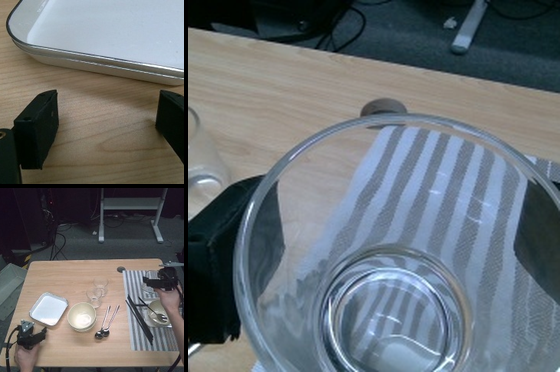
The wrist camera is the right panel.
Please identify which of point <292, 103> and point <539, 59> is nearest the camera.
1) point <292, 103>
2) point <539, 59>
1) point <292, 103>
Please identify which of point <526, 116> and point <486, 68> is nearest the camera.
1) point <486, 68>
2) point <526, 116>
2) point <526, 116>
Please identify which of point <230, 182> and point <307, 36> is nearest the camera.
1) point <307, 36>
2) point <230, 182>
2) point <230, 182>
